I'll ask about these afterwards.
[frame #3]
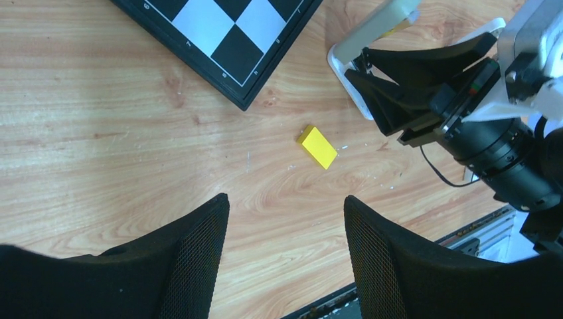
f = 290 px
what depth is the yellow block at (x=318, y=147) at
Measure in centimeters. Approximately 31.9 cm
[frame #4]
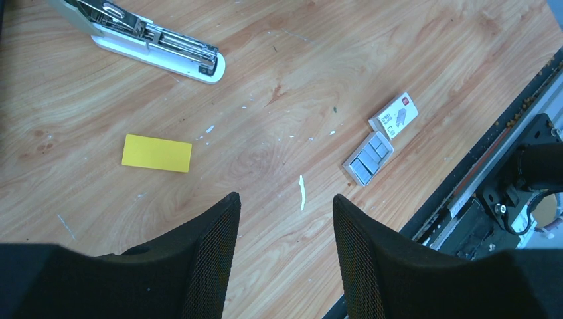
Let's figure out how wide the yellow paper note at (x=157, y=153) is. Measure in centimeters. Approximately 2.5 cm
